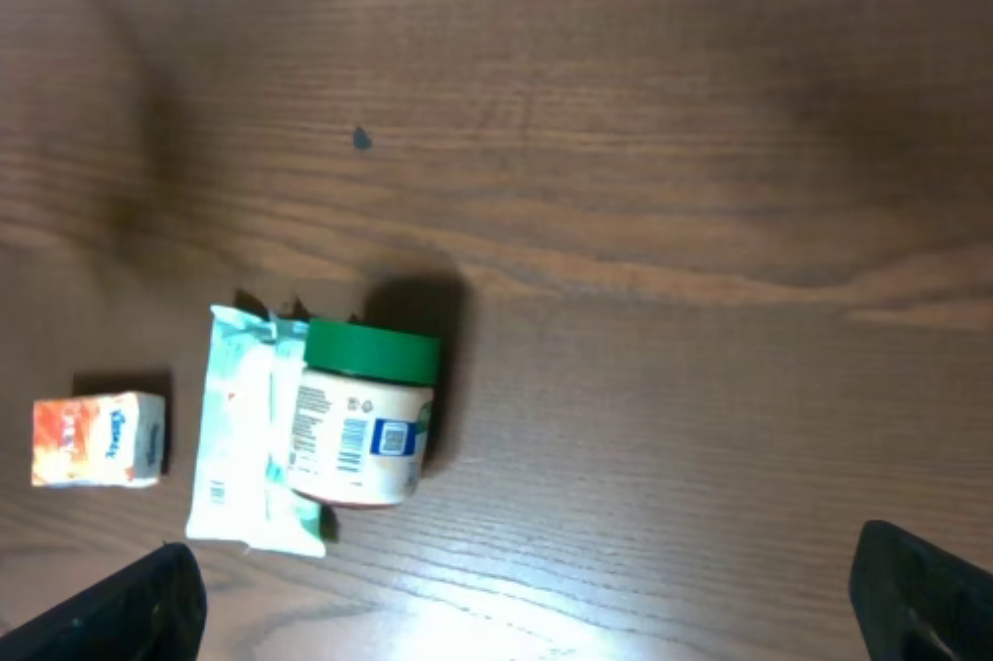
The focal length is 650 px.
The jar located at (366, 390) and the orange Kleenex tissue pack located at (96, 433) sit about 7 inches from each other.
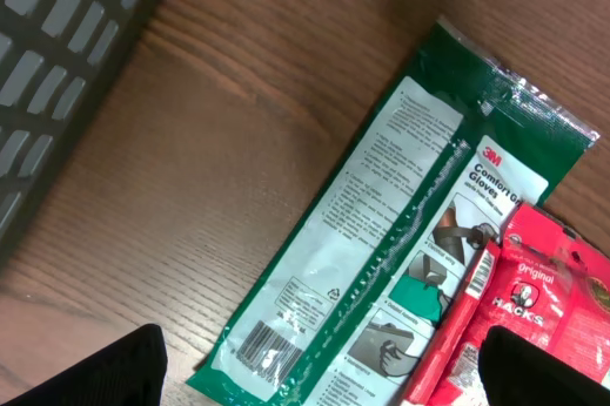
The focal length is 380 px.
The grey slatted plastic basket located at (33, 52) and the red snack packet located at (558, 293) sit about 12 inches from each other.
